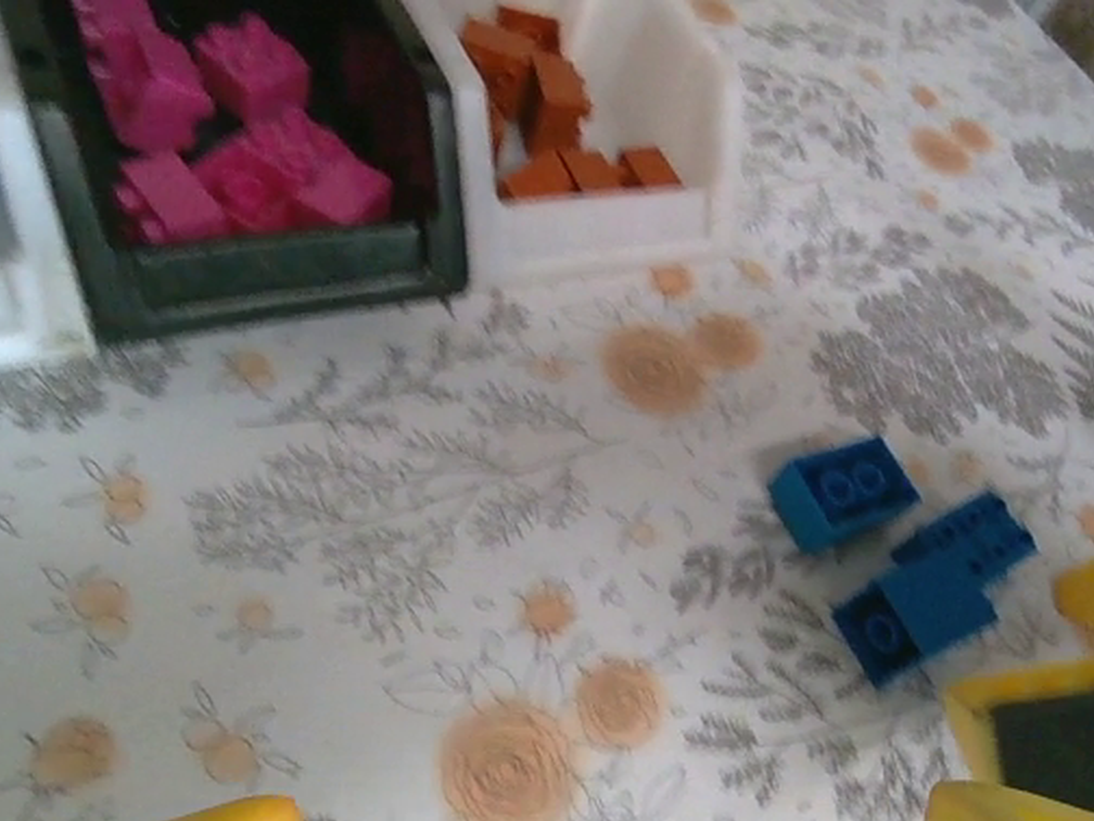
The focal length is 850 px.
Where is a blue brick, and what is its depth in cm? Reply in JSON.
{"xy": [838, 494], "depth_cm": 32.1}
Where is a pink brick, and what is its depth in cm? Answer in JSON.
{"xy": [255, 70], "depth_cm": 33.1}
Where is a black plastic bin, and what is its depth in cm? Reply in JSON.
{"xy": [144, 292], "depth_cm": 25.1}
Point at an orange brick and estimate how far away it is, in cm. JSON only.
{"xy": [550, 42], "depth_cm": 39.8}
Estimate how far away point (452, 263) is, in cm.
29.5
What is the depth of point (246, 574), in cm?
25.8
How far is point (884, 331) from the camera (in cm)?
40.2
